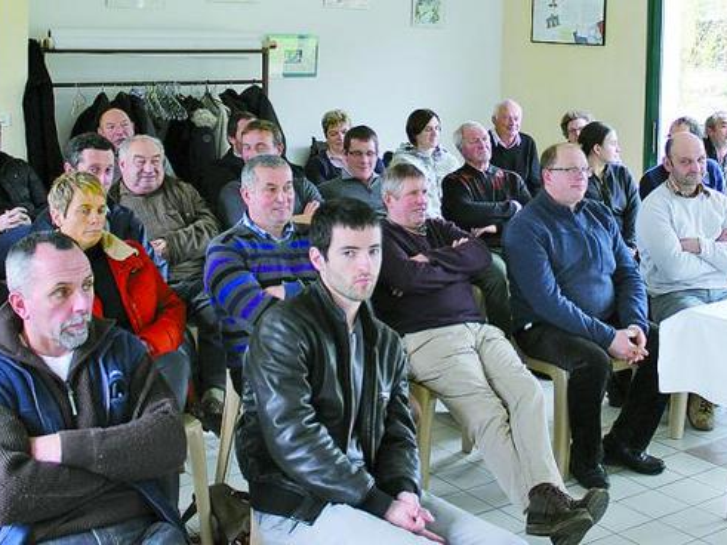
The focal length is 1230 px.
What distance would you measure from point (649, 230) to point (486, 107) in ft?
11.8

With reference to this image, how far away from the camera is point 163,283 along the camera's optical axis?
3.83 meters

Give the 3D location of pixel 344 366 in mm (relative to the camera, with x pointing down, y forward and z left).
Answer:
(218, 2840, 44)

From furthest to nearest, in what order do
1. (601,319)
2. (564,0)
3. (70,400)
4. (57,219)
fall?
1. (564,0)
2. (601,319)
3. (57,219)
4. (70,400)

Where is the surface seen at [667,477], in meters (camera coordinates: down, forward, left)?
(0.71, 4.22, -1.05)

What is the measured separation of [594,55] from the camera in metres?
7.60

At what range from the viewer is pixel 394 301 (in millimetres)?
4096

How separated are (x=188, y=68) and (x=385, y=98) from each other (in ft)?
4.54

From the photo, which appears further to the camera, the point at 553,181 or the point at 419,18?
the point at 419,18

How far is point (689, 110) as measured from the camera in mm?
7453

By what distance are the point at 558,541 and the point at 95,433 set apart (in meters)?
1.43

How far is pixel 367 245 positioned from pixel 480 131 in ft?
9.39

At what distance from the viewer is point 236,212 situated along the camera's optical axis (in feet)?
15.8

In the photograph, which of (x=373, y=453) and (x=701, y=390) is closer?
(x=373, y=453)

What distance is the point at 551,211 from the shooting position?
14.1ft

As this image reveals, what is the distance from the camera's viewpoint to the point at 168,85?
22.2 feet

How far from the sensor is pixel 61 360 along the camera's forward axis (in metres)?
2.57

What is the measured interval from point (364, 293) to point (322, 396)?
0.26 m

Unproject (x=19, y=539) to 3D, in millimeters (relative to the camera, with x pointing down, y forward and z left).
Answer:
(524, 2423, 673)

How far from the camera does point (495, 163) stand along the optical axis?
21.6ft

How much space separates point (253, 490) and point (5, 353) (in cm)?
66

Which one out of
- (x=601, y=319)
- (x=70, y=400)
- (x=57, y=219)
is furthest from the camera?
(x=601, y=319)
